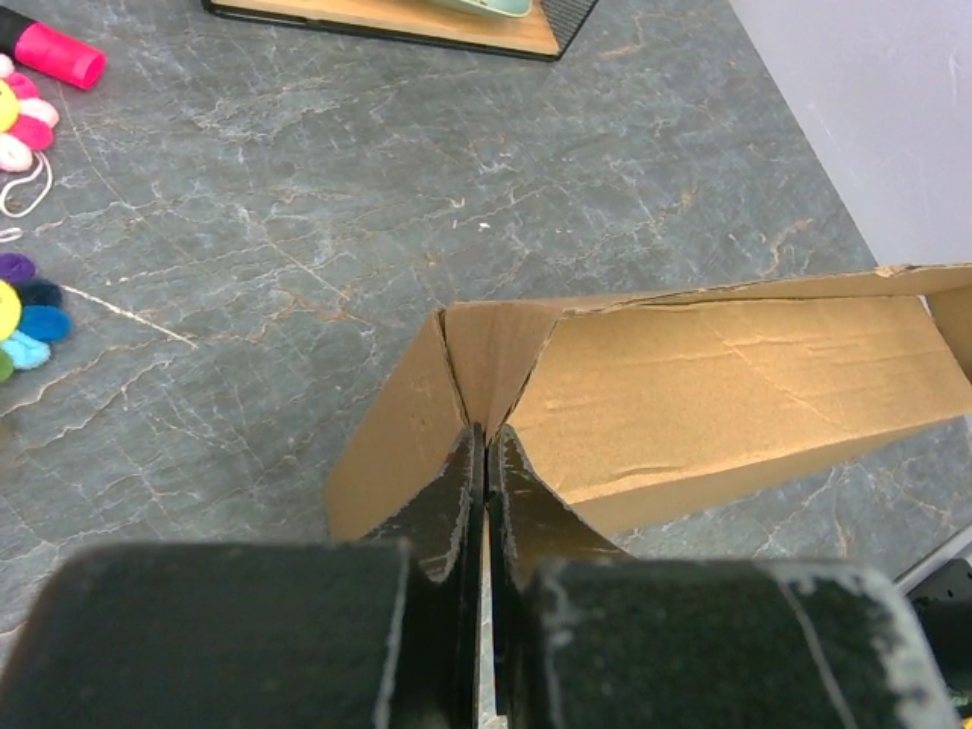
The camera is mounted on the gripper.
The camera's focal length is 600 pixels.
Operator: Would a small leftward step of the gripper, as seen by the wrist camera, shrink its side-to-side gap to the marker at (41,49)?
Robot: yes
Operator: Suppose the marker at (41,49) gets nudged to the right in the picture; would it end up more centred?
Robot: yes
